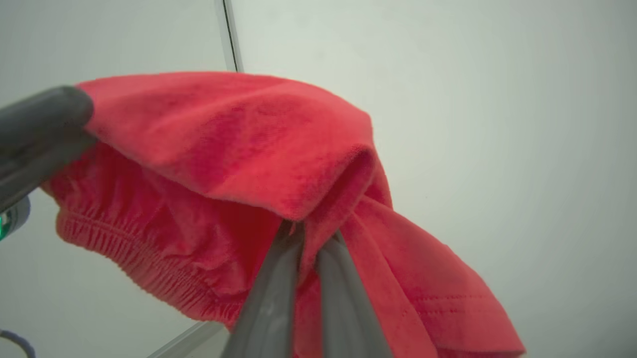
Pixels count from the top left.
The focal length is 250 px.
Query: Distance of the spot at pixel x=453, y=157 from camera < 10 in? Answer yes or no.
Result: No.
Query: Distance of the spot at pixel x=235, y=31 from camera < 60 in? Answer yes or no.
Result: Yes.
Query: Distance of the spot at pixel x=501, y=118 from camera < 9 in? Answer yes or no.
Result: No.
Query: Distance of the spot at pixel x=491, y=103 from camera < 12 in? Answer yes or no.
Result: No.
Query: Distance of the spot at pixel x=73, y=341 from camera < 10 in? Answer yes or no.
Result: No.
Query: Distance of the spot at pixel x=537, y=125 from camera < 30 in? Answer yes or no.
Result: Yes.
